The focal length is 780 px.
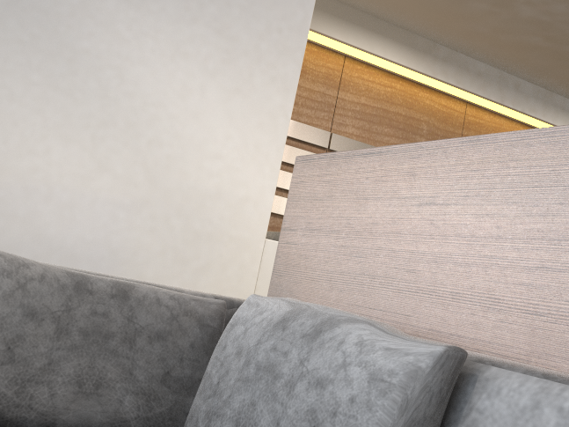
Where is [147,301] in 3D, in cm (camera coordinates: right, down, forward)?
(-27, 17, 157)

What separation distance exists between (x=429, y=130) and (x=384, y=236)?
302 centimetres

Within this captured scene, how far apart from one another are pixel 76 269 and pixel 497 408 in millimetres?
950

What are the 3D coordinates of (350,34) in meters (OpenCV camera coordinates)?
(0.35, -0.94, 4.04)

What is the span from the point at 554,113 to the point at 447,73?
0.88 m

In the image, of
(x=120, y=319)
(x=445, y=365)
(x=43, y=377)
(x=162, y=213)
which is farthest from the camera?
(x=162, y=213)

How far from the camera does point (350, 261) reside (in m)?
1.71

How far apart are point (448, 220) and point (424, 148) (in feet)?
0.60

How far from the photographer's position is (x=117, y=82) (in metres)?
2.36

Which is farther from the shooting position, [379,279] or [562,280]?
[379,279]

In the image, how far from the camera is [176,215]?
2455mm

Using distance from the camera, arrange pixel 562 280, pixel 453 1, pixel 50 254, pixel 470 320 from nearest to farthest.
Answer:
pixel 562 280 → pixel 470 320 → pixel 50 254 → pixel 453 1

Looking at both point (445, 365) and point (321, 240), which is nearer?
point (445, 365)

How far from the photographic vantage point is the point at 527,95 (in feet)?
15.2

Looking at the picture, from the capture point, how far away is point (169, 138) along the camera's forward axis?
2438 mm

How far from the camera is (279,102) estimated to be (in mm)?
2614

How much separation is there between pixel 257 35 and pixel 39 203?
0.88 m

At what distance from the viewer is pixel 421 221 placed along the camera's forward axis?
1.51m

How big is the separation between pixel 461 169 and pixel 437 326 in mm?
290

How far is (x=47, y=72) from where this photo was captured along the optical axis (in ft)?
7.44

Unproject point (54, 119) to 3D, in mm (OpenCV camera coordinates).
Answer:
(-661, -273, 2279)

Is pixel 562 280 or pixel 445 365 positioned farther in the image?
pixel 562 280

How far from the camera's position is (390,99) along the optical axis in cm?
439
